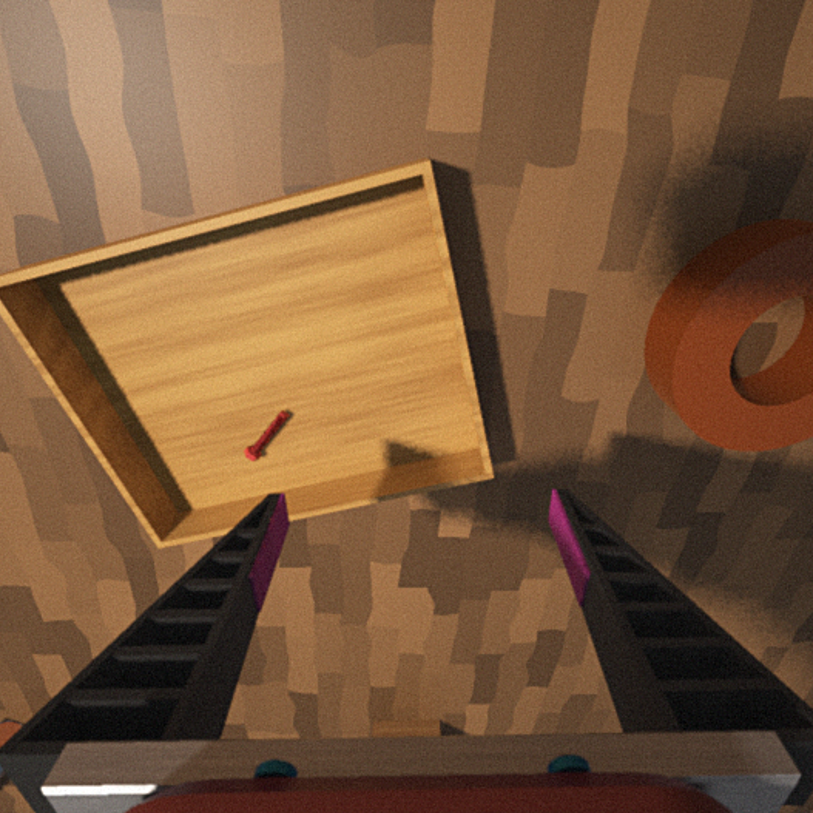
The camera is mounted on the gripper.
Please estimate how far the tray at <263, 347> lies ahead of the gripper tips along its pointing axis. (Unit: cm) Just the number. 4.3
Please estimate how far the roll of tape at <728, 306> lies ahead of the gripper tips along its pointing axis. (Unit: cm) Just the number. 2.9
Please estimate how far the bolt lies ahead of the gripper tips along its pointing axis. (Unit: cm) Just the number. 4.0
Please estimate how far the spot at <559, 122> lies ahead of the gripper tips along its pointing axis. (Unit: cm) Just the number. 4.6
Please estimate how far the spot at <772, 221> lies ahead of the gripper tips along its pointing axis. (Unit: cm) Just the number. 4.7
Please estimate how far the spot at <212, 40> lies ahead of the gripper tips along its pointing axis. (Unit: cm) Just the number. 4.4
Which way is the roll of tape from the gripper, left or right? right
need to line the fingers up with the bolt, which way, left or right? left
